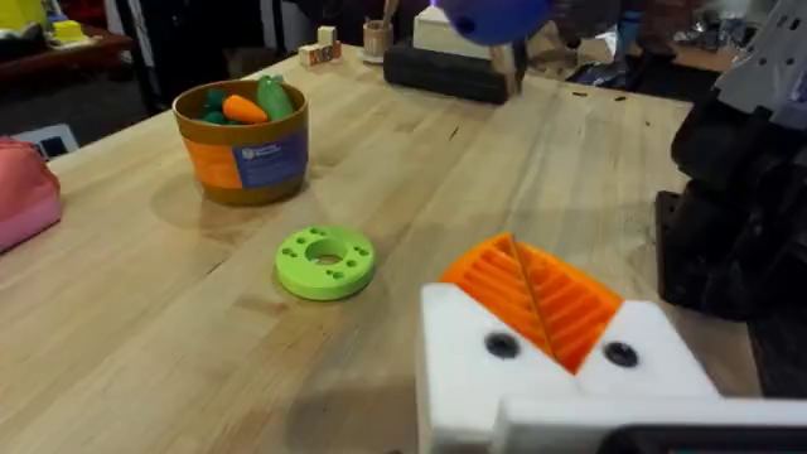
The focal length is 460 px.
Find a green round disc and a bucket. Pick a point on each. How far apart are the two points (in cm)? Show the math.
Green round disc: pixel (325, 254), depth ≈ 43.7 cm
Bucket: pixel (247, 157), depth ≈ 46.2 cm
Offset across the image ≈ 12.7 cm
Depth offset = 46.2 - 43.7 = 2.5 cm
Total distance = sqrt(offset across the image^2 + depth offset^2) = sqrt(12.7^2 + 2.5^2) = 12.9 cm
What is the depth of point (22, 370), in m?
0.330
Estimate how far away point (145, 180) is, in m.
0.545
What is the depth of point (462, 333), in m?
0.113
